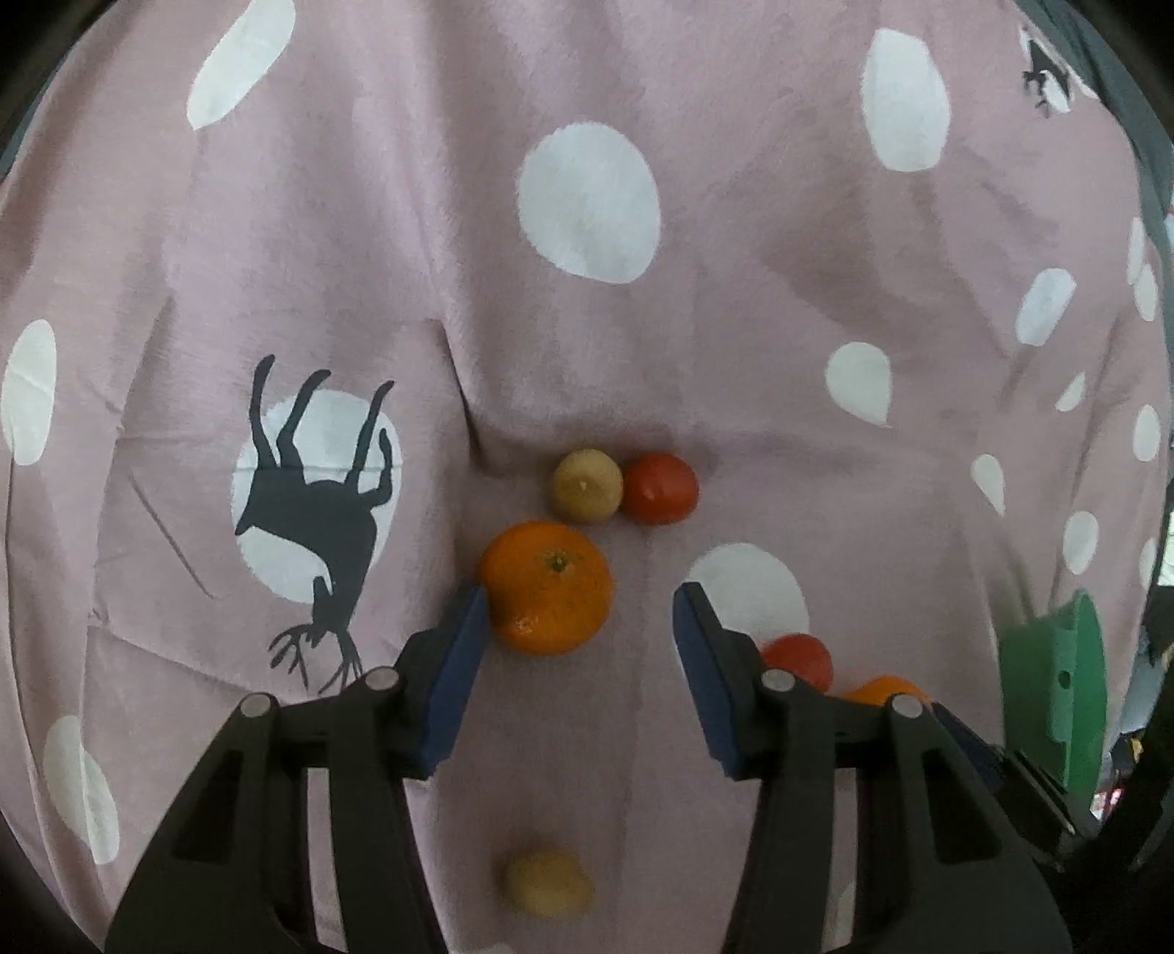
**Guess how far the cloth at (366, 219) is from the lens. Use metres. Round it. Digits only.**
0.11

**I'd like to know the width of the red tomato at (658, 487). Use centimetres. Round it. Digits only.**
3

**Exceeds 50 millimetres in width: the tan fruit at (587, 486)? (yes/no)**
No

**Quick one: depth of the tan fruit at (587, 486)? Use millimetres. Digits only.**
149

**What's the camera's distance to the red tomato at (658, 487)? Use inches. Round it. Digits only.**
6

